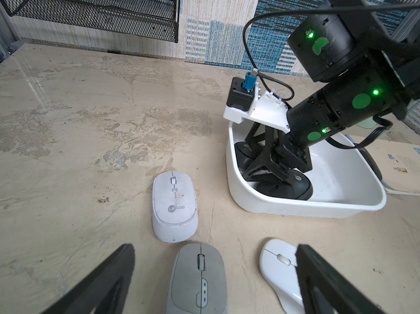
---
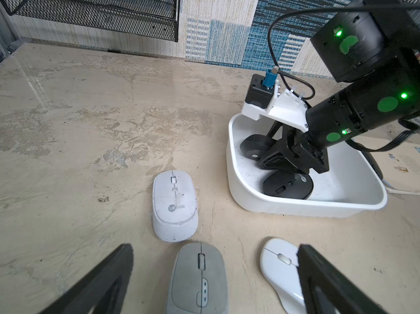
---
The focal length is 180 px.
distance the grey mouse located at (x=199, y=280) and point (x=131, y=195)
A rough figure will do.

14 cm.

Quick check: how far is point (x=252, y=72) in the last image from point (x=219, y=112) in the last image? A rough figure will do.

25 cm.

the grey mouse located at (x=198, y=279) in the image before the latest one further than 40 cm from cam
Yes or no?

No.

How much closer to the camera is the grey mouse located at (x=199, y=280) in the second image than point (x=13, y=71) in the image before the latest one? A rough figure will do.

19 cm.

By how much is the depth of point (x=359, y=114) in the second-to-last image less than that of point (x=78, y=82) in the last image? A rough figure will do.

21 cm.

